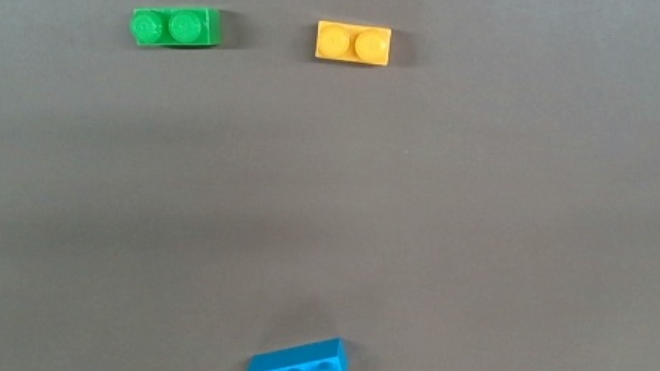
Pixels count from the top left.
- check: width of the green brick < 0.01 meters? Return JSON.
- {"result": false}
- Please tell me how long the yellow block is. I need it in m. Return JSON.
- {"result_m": 0.061}
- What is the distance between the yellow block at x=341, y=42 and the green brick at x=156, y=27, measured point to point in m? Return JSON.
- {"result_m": 0.153}
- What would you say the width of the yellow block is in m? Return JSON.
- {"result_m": 0.030}
